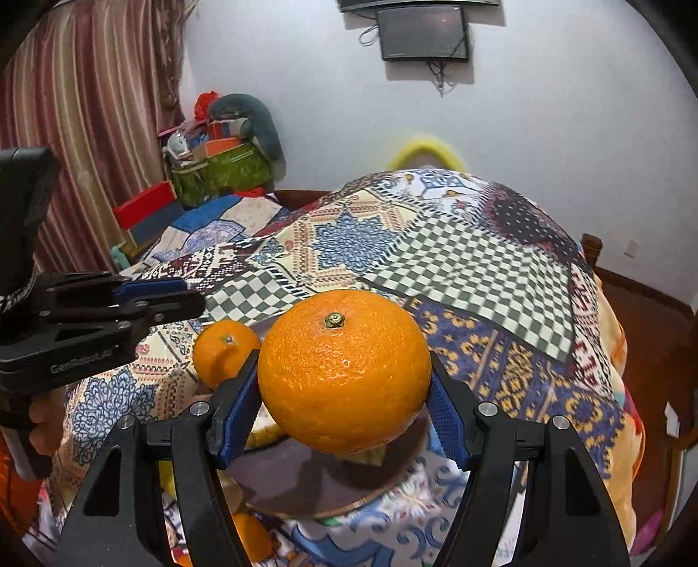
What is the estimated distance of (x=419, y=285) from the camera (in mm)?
309

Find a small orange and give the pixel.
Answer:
[253, 537]

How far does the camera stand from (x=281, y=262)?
348 mm

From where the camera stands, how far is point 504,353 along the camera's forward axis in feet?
0.709

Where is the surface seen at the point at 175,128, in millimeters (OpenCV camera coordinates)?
(-1174, -1140, 1393)

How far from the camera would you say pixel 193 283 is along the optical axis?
1.074ft

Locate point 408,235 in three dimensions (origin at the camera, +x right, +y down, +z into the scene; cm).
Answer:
(10.0, -8.0, 39.2)

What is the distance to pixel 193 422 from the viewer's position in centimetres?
6.5

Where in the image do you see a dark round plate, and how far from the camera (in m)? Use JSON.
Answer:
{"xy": [314, 480], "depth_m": 0.146}

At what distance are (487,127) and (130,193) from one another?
82.14 inches

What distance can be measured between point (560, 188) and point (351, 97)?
112.3cm

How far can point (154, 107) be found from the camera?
1.205m

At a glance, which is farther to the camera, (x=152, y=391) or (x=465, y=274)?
(x=465, y=274)

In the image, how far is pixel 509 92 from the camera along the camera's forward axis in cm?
75.4

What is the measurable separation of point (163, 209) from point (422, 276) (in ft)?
3.565

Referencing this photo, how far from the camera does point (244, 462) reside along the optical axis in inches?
6.27

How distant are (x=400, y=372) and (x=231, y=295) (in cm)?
26.3

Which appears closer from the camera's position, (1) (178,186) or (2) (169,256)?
(2) (169,256)
